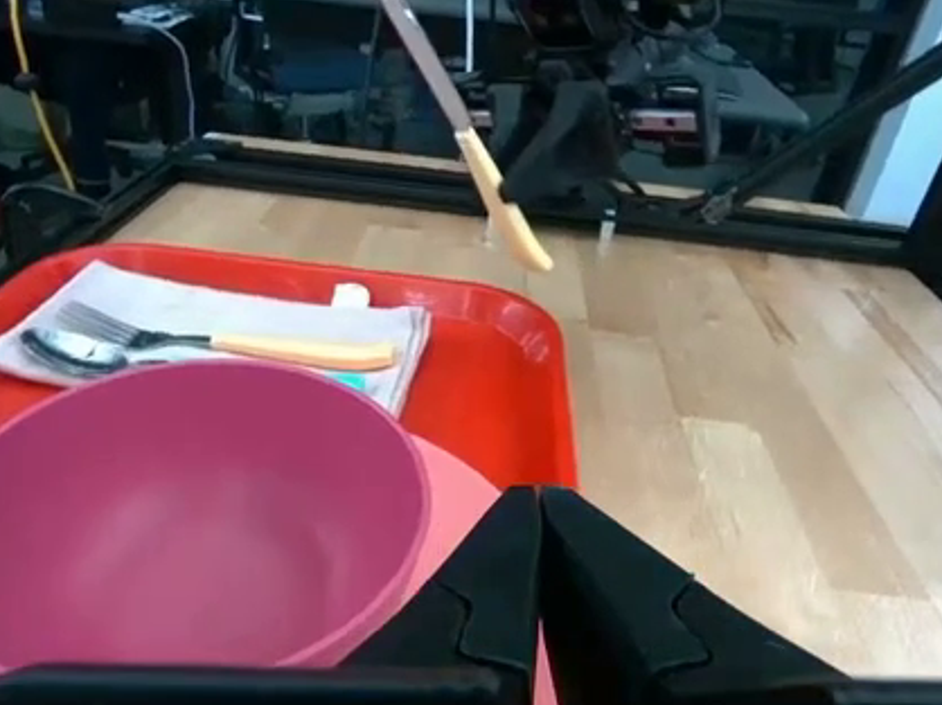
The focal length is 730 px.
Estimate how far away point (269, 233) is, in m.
0.629
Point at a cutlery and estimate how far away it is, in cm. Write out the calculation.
Pixel: (80, 318)
Edge pixels: (56, 319), (391, 364)
Size in the image = √((391 − 56)² + (364 − 319)²) = 338 px
Real size ≈ 21.0 cm
Distance = focal length × real size / size in the image = 730 × 21.0 / 338 = 45.4 cm
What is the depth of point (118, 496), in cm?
27.9
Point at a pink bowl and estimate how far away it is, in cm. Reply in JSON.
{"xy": [179, 523], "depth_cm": 28.8}
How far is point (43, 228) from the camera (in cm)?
58.0
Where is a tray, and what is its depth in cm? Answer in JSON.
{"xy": [490, 388], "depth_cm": 45.5}
